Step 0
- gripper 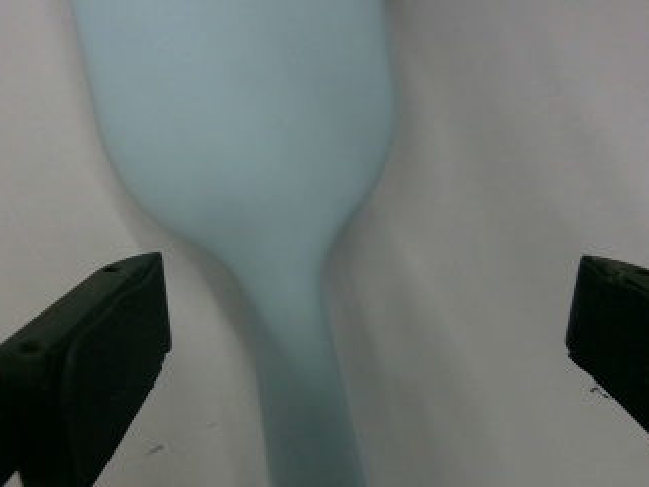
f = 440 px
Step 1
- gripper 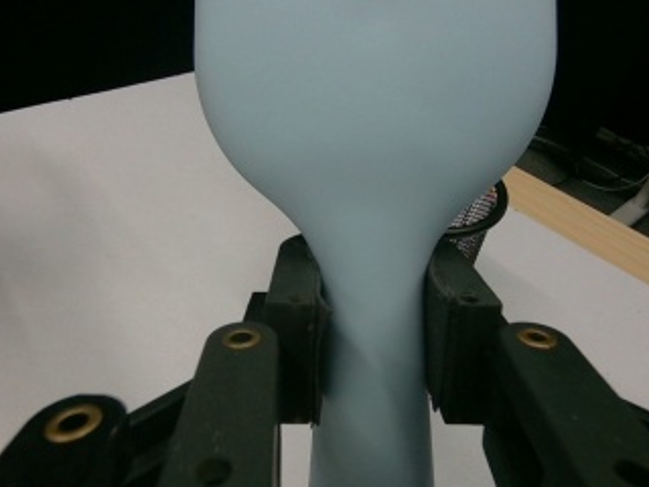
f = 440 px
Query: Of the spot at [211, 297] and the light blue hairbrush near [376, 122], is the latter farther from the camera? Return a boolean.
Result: False
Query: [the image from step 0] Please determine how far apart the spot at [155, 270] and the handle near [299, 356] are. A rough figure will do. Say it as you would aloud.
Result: Five centimetres
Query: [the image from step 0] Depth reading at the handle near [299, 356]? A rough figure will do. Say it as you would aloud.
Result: Eleven centimetres
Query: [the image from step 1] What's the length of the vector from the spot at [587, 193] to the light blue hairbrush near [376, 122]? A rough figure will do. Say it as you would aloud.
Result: One hundred seventy-two centimetres
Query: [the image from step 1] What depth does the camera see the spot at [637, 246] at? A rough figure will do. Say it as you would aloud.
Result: Thirty-nine centimetres
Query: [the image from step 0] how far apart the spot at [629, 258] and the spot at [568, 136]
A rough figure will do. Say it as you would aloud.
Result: Five centimetres
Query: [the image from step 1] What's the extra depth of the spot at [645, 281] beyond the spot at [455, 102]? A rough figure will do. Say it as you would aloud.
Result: Twenty-eight centimetres
